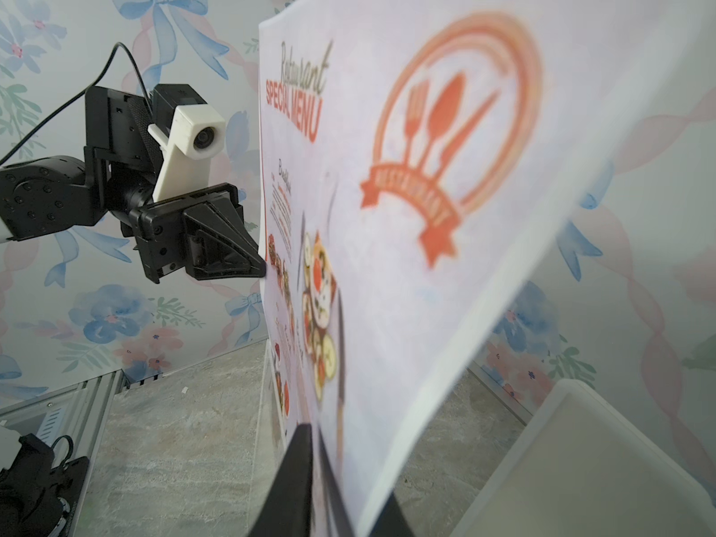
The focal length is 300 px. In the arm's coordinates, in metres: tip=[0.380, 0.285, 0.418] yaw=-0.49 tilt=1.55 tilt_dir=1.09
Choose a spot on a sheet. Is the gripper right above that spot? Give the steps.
Sheet: at (439, 233)
Where the gripper would land: (340, 440)
Error right in the picture ≈ 0.021 m
Error up in the picture ≈ -0.012 m, after correcting for the viewing angle (in raw pixels, the point is above the landing spot)
Picture right, in the arm's axes = (cos(yaw), sin(yaw)) = (cos(-0.49), sin(-0.49)) = (0.882, -0.471)
Picture up, in the arm's axes = (-sin(yaw), cos(yaw)) = (0.471, 0.882)
Move = error right × picture right + error up × picture up = 0.021 × (0.882, -0.471) + (-0.012) × (0.471, 0.882) = (0.013, -0.020) m
Target = tip + move = (0.380, 0.285) + (0.013, -0.020) = (0.393, 0.265) m
Distance to move = √(0.013² + (-0.020)²) = 0.024 m
Lined up (within 0.02 m)? 0.024 ≥ 0.02, so no
